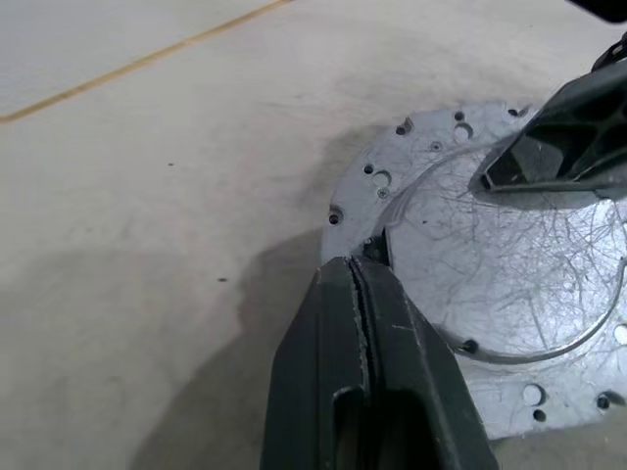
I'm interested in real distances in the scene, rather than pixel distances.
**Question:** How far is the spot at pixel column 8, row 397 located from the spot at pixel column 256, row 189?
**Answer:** About 12 cm, straight-line.

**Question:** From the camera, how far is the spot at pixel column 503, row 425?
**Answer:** 9 cm, roughly.

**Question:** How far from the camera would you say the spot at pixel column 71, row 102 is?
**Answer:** Close to 24 cm.

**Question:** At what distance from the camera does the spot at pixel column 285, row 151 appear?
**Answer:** Approximately 21 cm.

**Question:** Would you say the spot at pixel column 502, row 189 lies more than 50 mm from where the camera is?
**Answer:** Yes.

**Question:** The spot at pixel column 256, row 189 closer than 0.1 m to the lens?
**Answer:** No.

